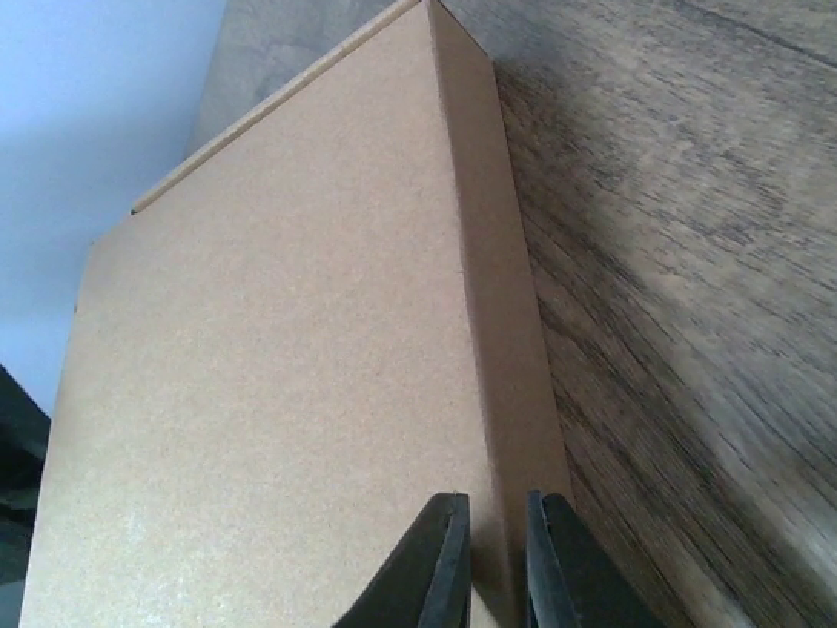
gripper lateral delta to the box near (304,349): left: 4cm
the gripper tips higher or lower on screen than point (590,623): higher
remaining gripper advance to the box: 5cm
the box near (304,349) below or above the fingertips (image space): above
